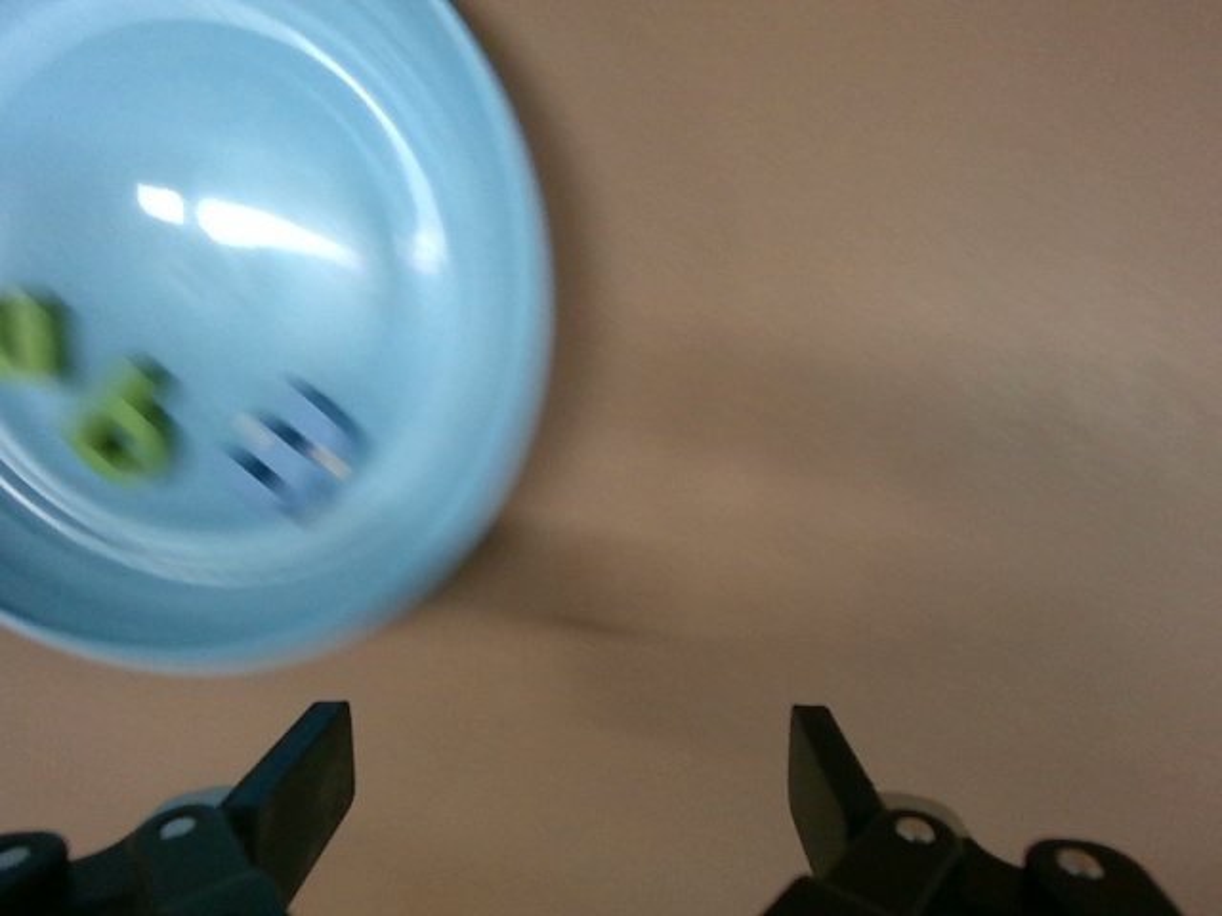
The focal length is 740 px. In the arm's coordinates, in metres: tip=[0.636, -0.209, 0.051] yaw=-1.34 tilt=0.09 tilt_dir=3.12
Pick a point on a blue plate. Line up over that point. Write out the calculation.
Blue plate: at (277, 281)
Going straight down, the gripper lands at: (586, 643)
Gap right in the image ≈ -0.079 m
Gap up in the image ≈ 0.106 m
Image right, in the arm's axes = (cos(yaw), sin(yaw)) = (cos(-1.34), sin(-1.34)) = (0.229, -0.973)
Image up, in the arm's axes = (-sin(yaw), cos(yaw)) = (0.973, 0.229)
Move = gap right × image right + gap up × image up = -0.079 × (0.229, -0.973) + 0.106 × (0.973, 0.229) = (0.085, 0.101) m
New position = tip + move = (0.636, -0.209) + (0.085, 0.101) = (0.721, -0.108) m
Length of the move = √(0.085² + 0.101²) = 0.132 m
Lined up before the move (within 0.02 m)? 0.132 ≥ 0.02, so no
